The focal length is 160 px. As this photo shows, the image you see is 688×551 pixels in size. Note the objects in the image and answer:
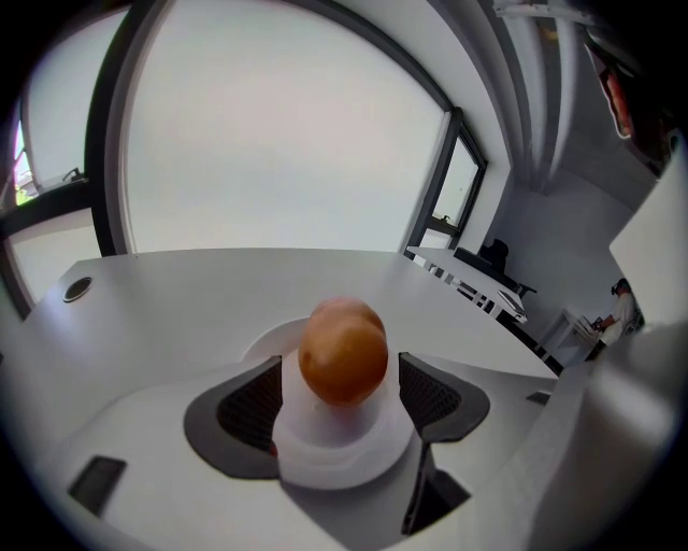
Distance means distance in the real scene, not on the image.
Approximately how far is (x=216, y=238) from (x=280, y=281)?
1.680ft

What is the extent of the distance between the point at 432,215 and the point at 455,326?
1223 millimetres

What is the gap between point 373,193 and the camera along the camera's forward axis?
2.781 feet

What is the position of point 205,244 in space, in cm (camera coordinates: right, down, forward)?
(-55.5, -13.0, 53.4)

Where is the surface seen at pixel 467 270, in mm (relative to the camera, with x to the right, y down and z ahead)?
(636, -32, 721)

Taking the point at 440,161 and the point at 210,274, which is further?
the point at 440,161

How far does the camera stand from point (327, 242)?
34.18 inches

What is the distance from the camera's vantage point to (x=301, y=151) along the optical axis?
1.787 feet

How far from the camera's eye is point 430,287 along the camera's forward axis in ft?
1.310

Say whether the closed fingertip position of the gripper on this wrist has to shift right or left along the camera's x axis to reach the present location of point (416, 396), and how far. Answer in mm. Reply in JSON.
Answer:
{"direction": "right", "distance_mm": 29}

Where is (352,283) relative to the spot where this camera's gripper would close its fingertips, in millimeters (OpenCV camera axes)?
(9, -40, 217)

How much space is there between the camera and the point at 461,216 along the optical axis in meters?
1.521

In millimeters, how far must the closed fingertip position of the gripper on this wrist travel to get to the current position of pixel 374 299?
193

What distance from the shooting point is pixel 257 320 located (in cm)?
19.2

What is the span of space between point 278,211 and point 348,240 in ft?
1.432

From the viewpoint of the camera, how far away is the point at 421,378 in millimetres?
64

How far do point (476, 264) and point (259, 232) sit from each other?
1202 mm

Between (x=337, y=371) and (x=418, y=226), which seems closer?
(x=337, y=371)

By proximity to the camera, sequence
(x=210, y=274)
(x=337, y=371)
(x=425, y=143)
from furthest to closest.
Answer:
(x=425, y=143) → (x=210, y=274) → (x=337, y=371)

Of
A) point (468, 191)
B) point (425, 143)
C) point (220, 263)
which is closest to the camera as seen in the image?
point (220, 263)

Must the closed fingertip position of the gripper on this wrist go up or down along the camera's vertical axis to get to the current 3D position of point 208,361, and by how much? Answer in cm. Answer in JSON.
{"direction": "down", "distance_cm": 3.4}

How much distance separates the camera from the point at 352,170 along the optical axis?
27.75 inches

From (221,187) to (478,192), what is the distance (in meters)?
2.185

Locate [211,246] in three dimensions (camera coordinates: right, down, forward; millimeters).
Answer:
(-541, -123, 552)

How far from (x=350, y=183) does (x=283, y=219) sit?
37.6 cm

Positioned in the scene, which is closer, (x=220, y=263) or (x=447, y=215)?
(x=220, y=263)

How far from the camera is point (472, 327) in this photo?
287 mm
